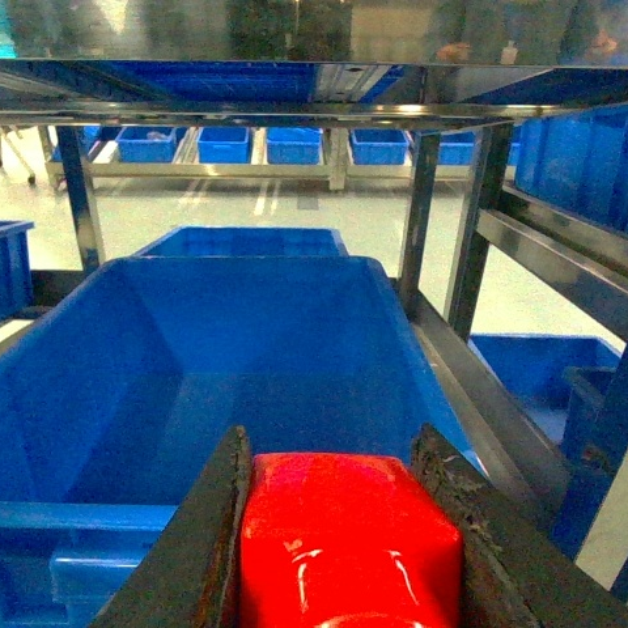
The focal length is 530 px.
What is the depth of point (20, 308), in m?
1.09
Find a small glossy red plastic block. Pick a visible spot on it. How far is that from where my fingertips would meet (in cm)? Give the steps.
Where the fingertips would meet: pixel (330, 446), depth ≈ 10.1 cm
Small glossy red plastic block: pixel (351, 548), depth ≈ 6.9 cm
Ahead = object depth − fingertip depth = 6.9 − 10.1 = -3.2 cm
Right of the fingertips ≈ 0.0 cm
Down from the fingertips ≈ 0.6 cm
Distance = √(ahead² + right² + down²) = √((-3.2)² + 0.0² + 0.6²) = 3.3 cm
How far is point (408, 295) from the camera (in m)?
1.04
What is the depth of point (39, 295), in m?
1.14
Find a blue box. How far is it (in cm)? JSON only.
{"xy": [186, 241], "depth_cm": 105.2}
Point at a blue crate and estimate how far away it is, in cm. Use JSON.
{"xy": [127, 399], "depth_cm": 63.8}
